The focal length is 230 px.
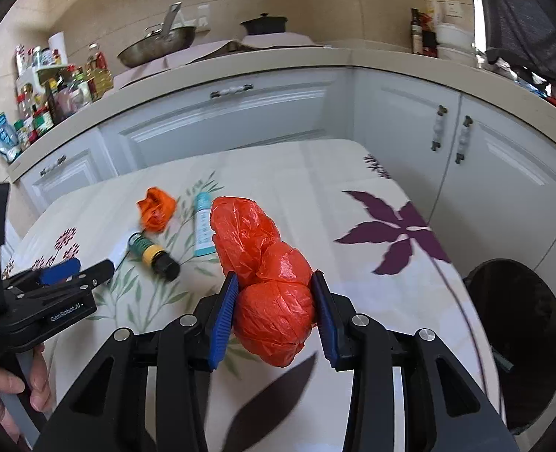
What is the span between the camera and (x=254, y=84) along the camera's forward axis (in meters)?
0.543

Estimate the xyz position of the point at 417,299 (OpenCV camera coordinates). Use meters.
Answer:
(0.107, 0.057, 0.145)

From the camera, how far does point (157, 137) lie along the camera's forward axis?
53.6 cm

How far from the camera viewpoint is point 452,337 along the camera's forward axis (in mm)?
114

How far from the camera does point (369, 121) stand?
2.142ft

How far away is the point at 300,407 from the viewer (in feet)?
0.341

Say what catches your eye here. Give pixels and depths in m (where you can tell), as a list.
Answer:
- black bin [514,337]
- flowered tablecloth [348,175]: 0.278 m
- pan [157,46]: 0.489 m
- knotted red plastic bag [271,315]: 0.092 m

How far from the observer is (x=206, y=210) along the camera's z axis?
0.238 meters

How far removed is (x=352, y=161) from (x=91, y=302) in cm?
34.2

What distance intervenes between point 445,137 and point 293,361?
56.6 cm

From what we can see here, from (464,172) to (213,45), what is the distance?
2.474 feet

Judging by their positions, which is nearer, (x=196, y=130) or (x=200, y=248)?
(x=200, y=248)

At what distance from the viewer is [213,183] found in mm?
300

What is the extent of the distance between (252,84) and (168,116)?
9.65 inches

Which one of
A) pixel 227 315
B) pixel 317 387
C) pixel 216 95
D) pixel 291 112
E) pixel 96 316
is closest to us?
pixel 227 315

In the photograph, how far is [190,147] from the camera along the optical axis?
0.593m

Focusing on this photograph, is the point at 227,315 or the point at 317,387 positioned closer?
the point at 227,315

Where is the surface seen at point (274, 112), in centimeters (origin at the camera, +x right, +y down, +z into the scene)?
(-0.9, -33.9, 61.9)
